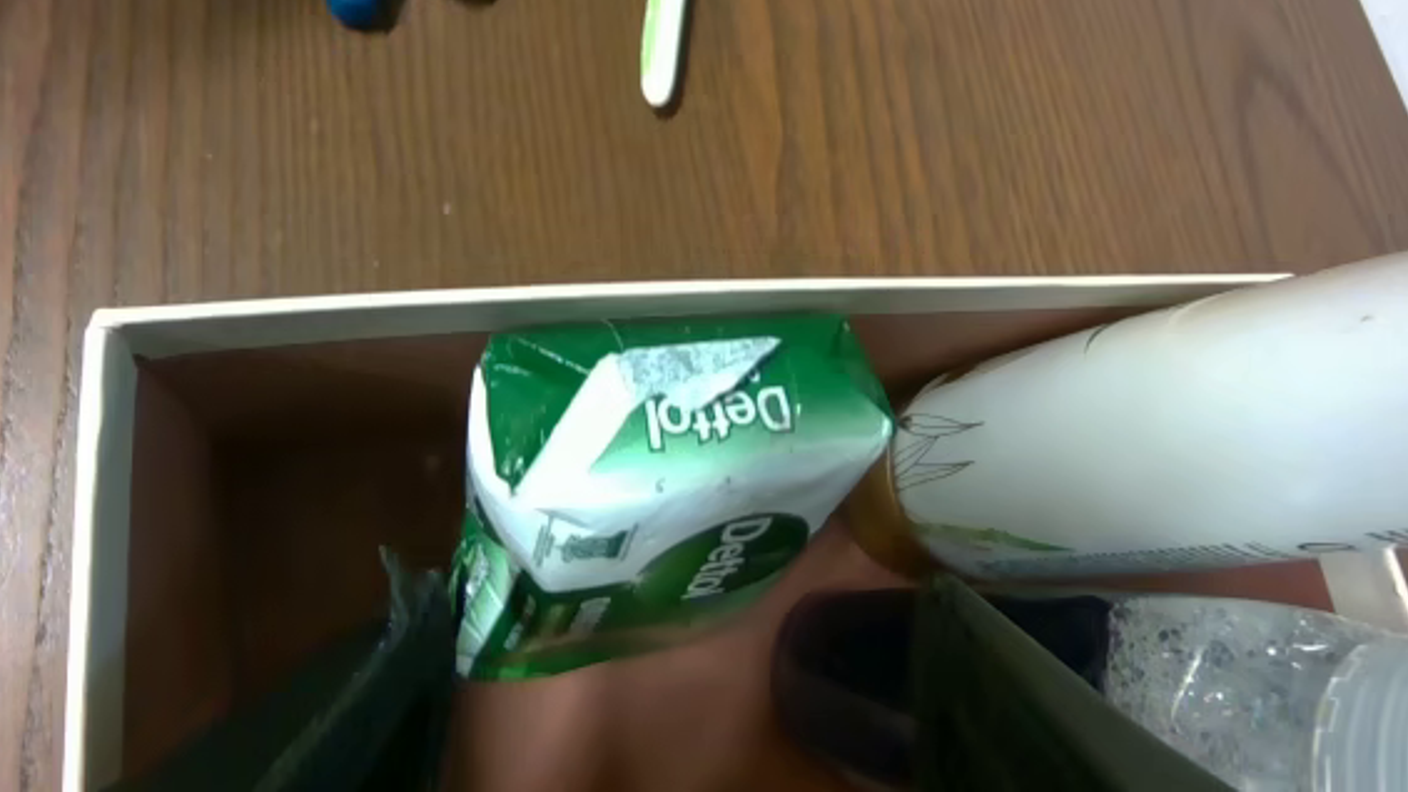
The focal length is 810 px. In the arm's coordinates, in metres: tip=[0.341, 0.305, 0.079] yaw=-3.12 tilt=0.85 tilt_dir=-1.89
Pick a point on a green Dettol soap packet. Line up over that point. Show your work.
Green Dettol soap packet: at (676, 439)
Going straight down, the gripper lands at: (605, 636)
Gap right in the picture ≈ -0.002 m
Gap up in the picture ≈ 0.023 m
Picture right, in the arm's axes = (cos(yaw), sin(yaw)) = (cos(-3.12), sin(-3.12)) = (-1.000, -0.022)
Picture up, in the arm's axes = (-sin(yaw), cos(yaw)) = (0.022, -1.000)
Move = gap right * picture right + gap up * picture up = -0.002 * (-1.000, -0.022) + 0.023 * (0.022, -1.000) = (0.003, -0.023) m
Goal = tip + move = (0.341, 0.305) + (0.003, -0.023) = (0.344, 0.282) m
Distance to move = sqrt(0.003^2 + (-0.023)^2) = 0.023 m
Lined up already (within 0.02 m)? 0.023 >= 0.02, so no
